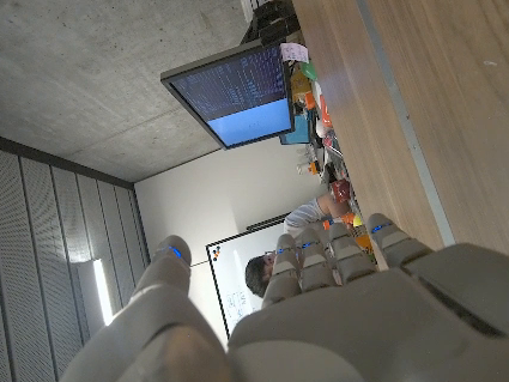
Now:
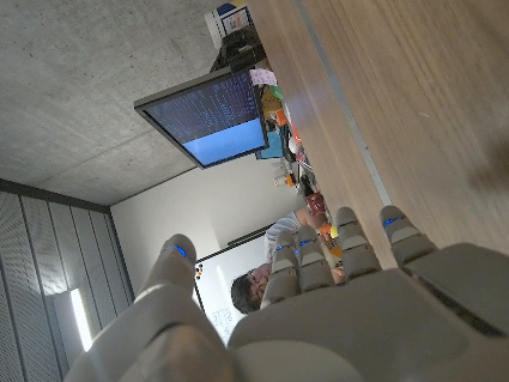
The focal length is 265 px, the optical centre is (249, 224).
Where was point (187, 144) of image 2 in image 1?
[211, 122]
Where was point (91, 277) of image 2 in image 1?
[113, 249]
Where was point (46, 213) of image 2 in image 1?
[74, 185]
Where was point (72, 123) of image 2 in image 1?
[101, 97]
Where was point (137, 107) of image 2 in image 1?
[163, 79]
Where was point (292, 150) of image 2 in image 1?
[320, 134]
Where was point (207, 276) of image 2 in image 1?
[224, 258]
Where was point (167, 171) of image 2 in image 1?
[190, 152]
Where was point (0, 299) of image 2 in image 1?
[30, 262]
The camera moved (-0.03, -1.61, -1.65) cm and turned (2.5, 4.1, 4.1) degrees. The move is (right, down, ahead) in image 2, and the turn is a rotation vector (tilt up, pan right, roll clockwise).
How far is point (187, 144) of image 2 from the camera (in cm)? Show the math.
Match in image 1: (211, 122)
Lens distortion: small, but non-square pixels can throw off triangulation
Depth by eye ~ 109.0 cm
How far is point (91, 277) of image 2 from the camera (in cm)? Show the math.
Match in image 1: (113, 249)
Lens distortion: small
Corrected for the turn = (113, 249) rotated by (-2.5, -4.1, -4.1) degrees = (90, 273)
Shift in y = 273 - 277 = -4 px, too small to triangulate
Depth by eye ~ 201.8 cm
